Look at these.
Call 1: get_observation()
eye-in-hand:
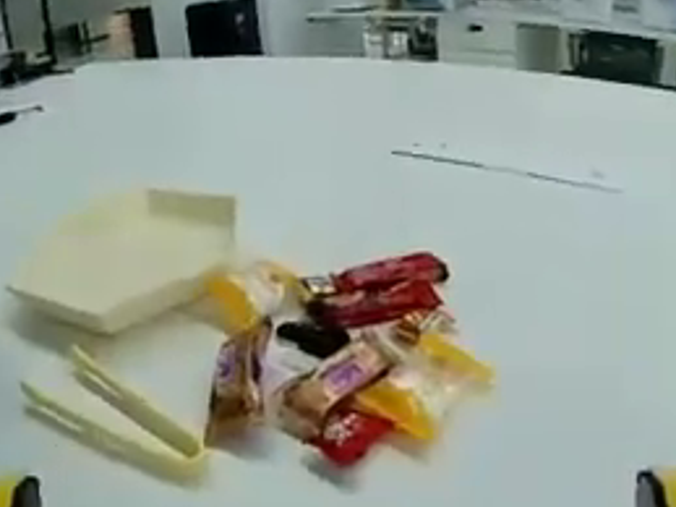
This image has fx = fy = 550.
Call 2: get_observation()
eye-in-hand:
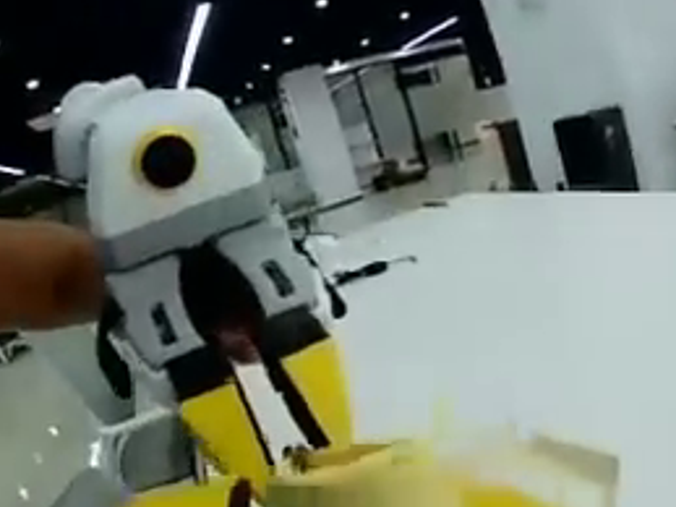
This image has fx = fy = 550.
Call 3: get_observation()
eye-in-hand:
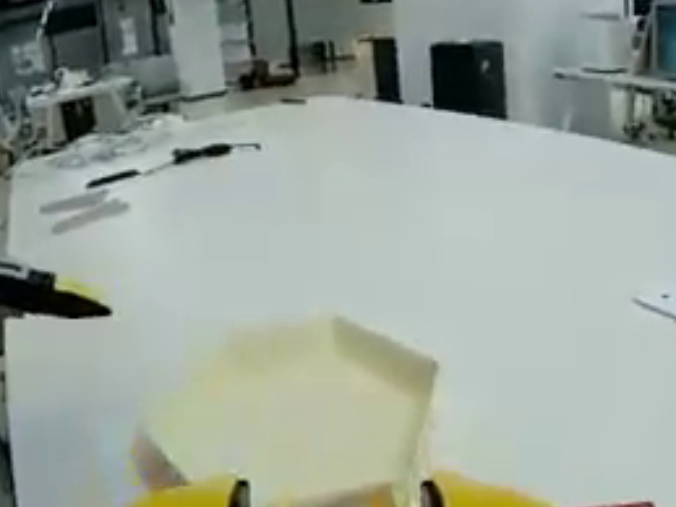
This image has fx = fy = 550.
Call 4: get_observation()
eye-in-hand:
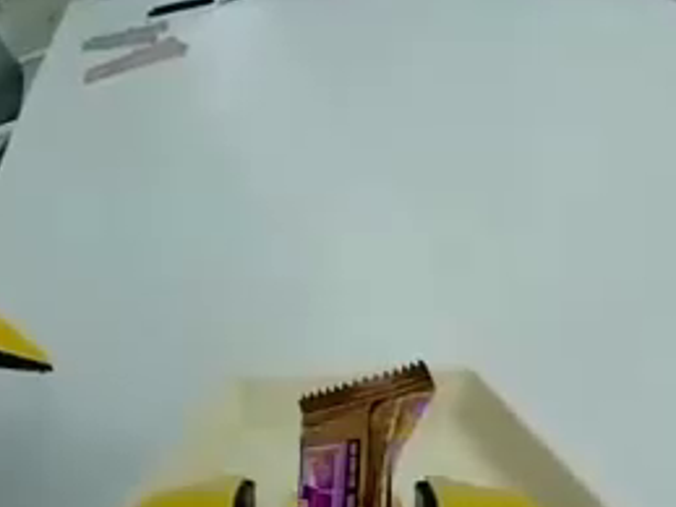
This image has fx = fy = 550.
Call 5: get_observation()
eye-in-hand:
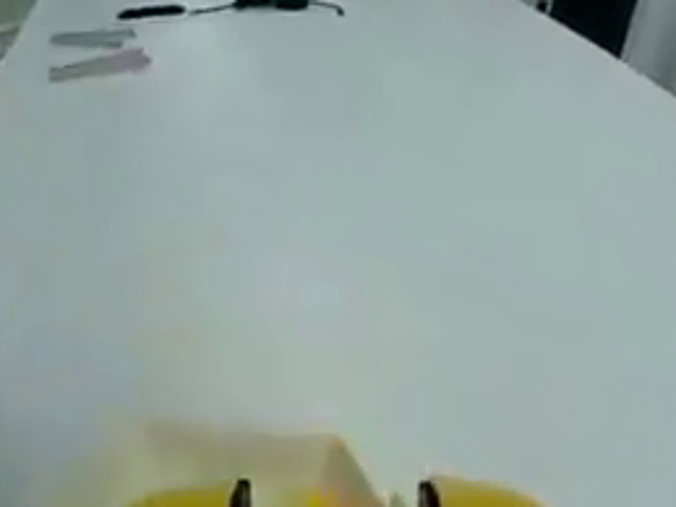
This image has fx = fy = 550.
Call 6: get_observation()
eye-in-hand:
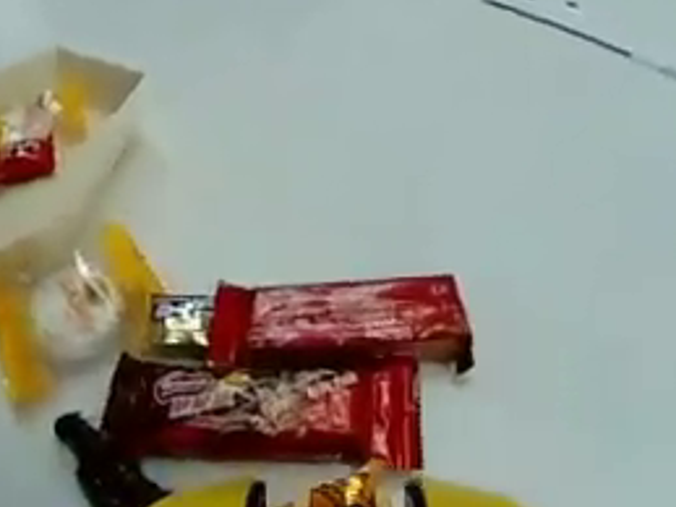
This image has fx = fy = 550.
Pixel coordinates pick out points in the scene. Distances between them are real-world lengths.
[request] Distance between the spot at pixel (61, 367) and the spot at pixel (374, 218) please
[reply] About 5.4 inches
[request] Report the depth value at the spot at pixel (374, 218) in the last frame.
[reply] About 8.9 inches
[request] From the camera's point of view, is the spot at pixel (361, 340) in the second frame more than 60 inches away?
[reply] No
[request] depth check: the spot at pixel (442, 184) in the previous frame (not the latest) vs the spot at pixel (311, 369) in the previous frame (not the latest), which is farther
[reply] The spot at pixel (442, 184) in the previous frame (not the latest)
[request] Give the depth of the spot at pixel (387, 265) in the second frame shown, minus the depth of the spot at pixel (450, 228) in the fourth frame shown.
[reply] 39.1 inches
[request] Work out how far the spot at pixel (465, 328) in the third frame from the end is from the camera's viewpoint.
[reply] About 12.3 inches
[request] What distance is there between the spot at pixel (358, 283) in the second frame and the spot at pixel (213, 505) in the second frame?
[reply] About 48.1 inches
